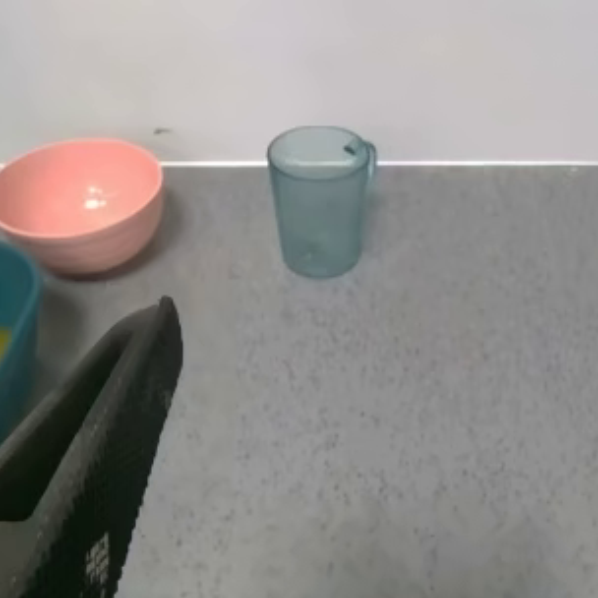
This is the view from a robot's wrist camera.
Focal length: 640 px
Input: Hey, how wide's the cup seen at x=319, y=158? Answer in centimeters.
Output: I'd estimate 7.6 centimeters.
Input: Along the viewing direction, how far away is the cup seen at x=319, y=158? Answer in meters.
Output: The camera is 0.559 meters from the cup seen at x=319, y=158.
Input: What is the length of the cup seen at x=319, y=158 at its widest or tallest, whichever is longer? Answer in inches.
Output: It's 5.0 inches long.
